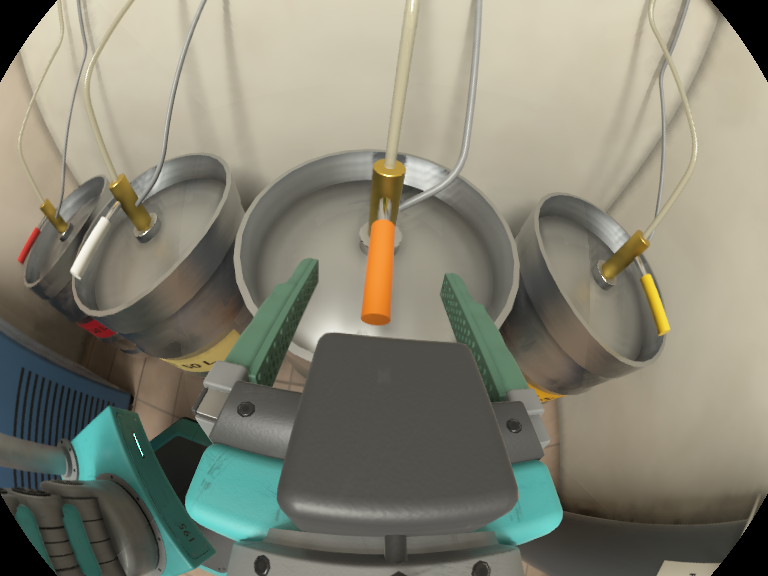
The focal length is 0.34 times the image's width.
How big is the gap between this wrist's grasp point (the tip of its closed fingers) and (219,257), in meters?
0.315

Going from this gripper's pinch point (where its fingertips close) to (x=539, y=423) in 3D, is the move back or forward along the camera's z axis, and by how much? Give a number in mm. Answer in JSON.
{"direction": "back", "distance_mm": 101}

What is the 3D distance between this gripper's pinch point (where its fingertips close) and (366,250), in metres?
0.187

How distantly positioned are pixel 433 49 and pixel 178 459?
1.053 meters

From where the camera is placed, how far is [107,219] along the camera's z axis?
235 mm

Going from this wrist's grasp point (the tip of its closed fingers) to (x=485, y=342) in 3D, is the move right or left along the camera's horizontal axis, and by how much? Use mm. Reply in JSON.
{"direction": "right", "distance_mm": 45}

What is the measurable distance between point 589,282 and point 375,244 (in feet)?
1.379

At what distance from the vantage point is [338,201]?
0.423m

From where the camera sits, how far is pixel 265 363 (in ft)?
0.273

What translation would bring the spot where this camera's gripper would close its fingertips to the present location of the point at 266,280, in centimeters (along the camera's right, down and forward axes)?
(-16.5, -0.4, 17.9)

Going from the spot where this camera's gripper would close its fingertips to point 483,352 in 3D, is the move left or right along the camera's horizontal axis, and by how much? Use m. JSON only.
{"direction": "right", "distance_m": 0.042}

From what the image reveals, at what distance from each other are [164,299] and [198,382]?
0.559 m

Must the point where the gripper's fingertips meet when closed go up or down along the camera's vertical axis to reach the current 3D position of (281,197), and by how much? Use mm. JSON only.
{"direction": "up", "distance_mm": 143}

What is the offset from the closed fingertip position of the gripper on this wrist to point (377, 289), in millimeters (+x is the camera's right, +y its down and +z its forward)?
(-3, 8, 41)

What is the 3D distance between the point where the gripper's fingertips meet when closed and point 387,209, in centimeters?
12.2

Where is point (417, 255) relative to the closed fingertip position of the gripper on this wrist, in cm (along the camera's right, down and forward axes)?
(5.0, -3.9, 20.1)

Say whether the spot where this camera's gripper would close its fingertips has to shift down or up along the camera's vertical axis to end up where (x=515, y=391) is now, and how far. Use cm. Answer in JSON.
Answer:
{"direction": "down", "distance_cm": 4.3}

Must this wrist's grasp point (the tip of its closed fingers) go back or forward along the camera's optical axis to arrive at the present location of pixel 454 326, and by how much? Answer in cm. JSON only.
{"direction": "back", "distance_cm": 3.4}

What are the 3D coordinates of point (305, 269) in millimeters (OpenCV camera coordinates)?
(-45, -11, 146)

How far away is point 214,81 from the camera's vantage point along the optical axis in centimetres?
35.7
